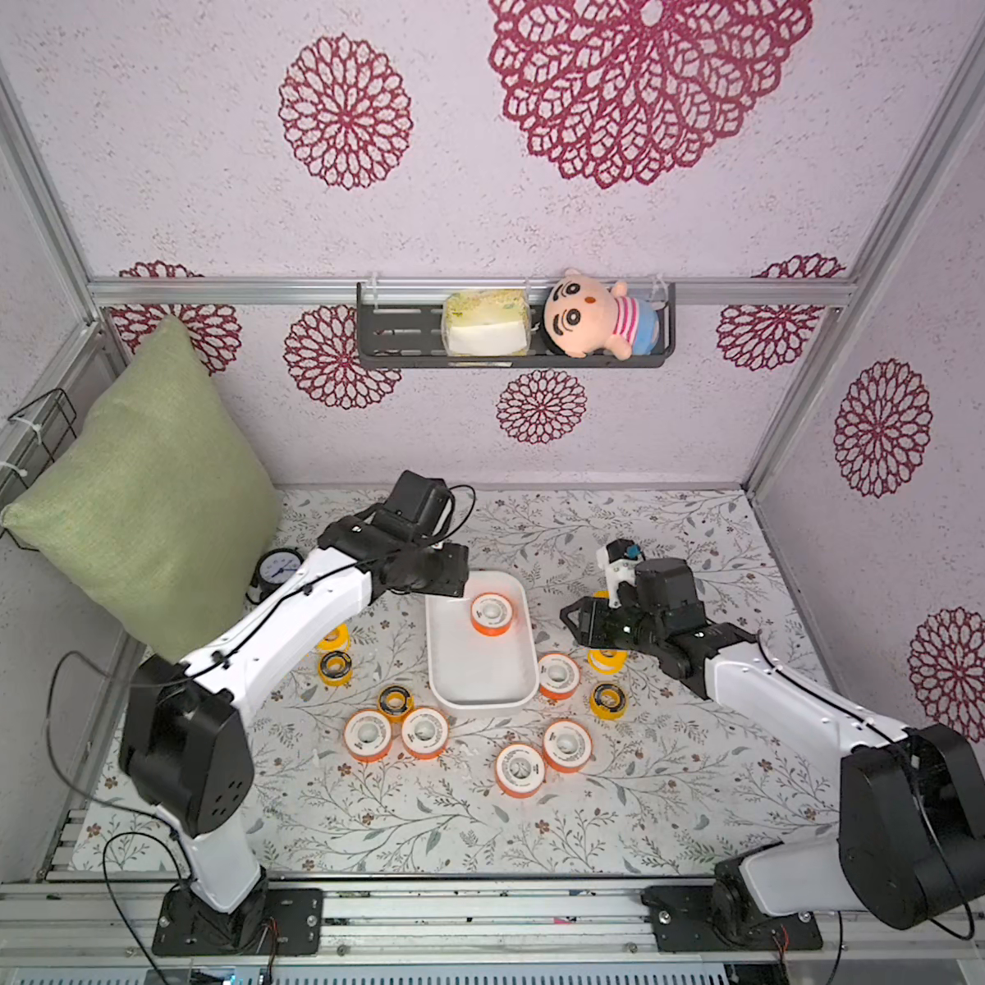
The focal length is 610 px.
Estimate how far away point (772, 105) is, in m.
0.785
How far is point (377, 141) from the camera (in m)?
0.810
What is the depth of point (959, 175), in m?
0.796
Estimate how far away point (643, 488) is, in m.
1.249
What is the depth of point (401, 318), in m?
0.928
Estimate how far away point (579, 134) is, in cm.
80.9
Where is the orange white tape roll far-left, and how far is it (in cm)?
(491, 613), 103.3 cm
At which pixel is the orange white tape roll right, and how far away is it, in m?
(559, 675), 0.962 m
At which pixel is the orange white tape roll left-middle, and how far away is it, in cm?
(366, 735), 90.1 cm
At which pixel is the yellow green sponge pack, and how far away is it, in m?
(474, 323), 0.923 m
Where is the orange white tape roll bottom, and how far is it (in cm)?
(520, 768), 87.8 cm
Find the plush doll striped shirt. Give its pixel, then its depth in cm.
(583, 316), 86.1 cm
